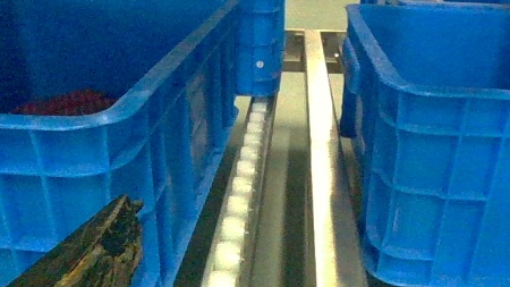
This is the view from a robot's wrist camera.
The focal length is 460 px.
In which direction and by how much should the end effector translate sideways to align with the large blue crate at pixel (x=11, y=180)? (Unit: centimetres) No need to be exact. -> From here, 16 cm left.
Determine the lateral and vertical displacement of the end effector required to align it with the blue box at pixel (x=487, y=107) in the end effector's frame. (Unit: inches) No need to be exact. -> In the gripper frame, pointing the fingers straight at the blue box at pixel (x=487, y=107) calls for a shift of 5 in right and 3 in down.
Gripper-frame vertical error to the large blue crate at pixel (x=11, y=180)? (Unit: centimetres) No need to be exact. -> The TCP, moving up or down in the tool frame to center on the large blue crate at pixel (x=11, y=180), needs to go 9 cm down.
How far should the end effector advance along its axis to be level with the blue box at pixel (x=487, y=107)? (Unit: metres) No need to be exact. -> About 0.18 m.
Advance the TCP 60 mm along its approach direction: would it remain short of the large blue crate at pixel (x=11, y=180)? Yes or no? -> yes
